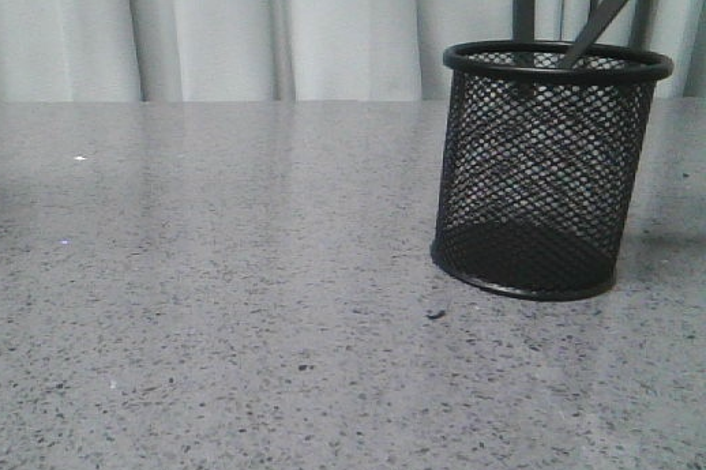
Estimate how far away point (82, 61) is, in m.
0.656
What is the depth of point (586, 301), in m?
0.287
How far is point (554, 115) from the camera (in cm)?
25.7
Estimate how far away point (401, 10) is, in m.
0.639
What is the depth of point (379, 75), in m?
0.657
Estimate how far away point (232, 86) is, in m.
0.669
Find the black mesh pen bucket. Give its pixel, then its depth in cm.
(541, 138), 26.1 cm
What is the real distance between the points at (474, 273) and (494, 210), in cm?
3.0
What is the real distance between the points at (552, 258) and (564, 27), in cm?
47.6
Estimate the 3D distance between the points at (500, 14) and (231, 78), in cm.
27.8
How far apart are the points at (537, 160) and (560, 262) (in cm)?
4.5
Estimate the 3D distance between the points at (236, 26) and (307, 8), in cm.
7.1
